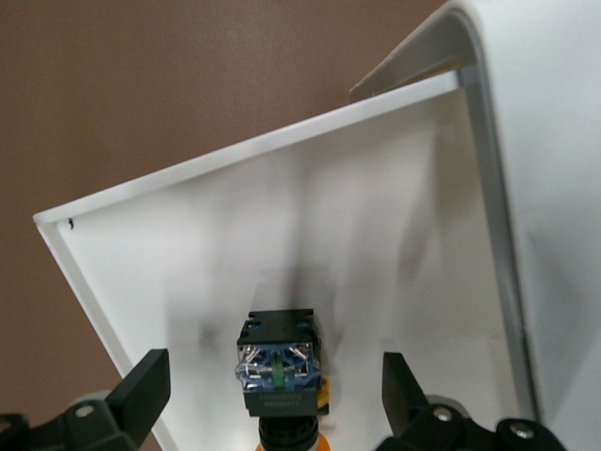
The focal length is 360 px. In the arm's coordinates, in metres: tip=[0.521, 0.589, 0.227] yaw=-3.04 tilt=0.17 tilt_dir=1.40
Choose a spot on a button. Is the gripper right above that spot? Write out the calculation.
Button: pixel (279, 377)
Spot straight below the gripper: (278, 359)
Offset right in the image ~ 0.000 m
Offset up in the image ~ -0.005 m
Image right, in the arm's axes = (cos(yaw), sin(yaw)) = (cos(-3.04), sin(-3.04)) = (-0.995, -0.101)
Image up, in the arm's axes = (-sin(yaw), cos(yaw)) = (0.101, -0.995)
Move = offset right * image right + offset up * image up = 0.000 * (-0.995, -0.101) + (-0.005) * (0.101, -0.995) = (-0.001, 0.005) m
Goal = tip + move = (0.521, 0.589) + (-0.001, 0.005) = (0.520, 0.594) m
Length of the move = sqrt((-0.001)**2 + 0.005**2) = 0.005 m
Lined up (within 0.02 m)? 0.005 < 0.02, so yes
